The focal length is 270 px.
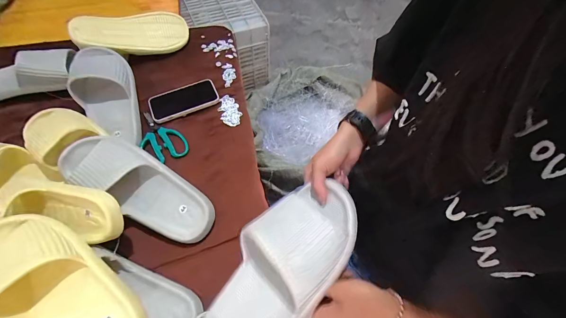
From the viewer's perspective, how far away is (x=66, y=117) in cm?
51.5

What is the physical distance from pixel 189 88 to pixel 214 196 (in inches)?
10.80

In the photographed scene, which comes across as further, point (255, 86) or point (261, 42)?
point (255, 86)

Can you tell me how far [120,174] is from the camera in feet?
1.414

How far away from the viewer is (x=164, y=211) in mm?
465

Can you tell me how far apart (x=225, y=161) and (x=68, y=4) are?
924 millimetres

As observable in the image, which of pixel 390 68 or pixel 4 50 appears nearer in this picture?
pixel 390 68

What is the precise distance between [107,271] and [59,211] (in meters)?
0.142

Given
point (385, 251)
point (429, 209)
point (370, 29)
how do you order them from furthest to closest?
point (370, 29) → point (385, 251) → point (429, 209)

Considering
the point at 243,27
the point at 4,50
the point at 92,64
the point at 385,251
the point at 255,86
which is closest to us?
the point at 385,251

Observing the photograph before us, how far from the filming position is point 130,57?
64.9cm

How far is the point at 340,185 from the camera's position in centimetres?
38.6

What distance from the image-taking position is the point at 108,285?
13.69 inches

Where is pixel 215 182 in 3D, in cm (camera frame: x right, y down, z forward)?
(-13.6, 4.8, 53.6)

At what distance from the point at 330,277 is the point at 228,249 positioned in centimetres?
20.2

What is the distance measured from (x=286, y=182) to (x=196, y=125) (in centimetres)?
36.1

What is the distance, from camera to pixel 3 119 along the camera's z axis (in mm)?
598

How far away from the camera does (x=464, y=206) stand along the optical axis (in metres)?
0.246

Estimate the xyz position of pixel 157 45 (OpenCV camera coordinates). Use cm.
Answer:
(-30.8, -27.9, 65.9)

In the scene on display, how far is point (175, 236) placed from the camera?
17.79 inches

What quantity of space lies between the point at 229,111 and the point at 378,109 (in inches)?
13.11

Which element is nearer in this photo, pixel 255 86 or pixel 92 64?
pixel 92 64

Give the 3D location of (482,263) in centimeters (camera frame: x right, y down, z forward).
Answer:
(17.4, 9.1, 23.4)
